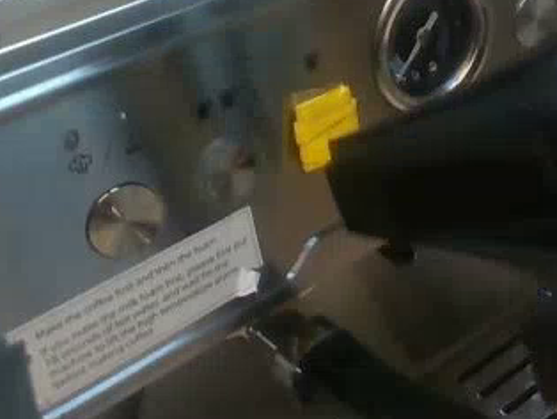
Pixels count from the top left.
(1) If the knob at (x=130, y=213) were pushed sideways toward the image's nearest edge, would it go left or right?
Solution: left
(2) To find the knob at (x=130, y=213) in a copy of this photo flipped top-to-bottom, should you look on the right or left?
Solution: left
